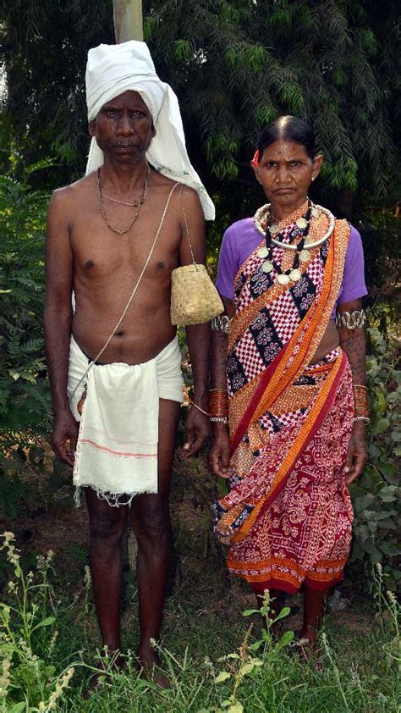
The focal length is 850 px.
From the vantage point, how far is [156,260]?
123 inches

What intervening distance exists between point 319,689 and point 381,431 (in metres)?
1.31

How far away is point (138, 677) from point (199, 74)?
17.2ft

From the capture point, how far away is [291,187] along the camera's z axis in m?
3.19

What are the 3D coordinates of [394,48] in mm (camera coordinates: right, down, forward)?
(1736, -2750, 7590)

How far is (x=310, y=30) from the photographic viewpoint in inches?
278

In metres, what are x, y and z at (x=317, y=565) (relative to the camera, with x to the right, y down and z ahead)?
(0.48, 0.85, 3.47)

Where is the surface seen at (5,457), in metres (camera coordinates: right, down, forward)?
(-0.90, 0.47, 3.93)

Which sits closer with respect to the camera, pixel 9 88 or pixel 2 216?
pixel 2 216

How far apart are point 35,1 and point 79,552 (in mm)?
4889

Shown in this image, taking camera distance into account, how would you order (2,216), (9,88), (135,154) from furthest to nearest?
(9,88), (2,216), (135,154)

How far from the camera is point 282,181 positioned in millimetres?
3168

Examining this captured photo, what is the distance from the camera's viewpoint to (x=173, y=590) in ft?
13.9

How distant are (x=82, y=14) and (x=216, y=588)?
5.06 meters

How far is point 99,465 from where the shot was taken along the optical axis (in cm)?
316

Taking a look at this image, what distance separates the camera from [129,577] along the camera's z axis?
13.6ft

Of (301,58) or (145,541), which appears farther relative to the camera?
(301,58)

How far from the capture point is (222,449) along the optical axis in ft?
11.2

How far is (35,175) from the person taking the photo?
823 cm

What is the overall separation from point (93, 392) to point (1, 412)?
2.34 feet

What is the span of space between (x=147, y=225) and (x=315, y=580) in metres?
1.59

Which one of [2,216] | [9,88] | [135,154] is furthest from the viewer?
[9,88]

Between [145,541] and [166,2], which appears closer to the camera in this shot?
[145,541]
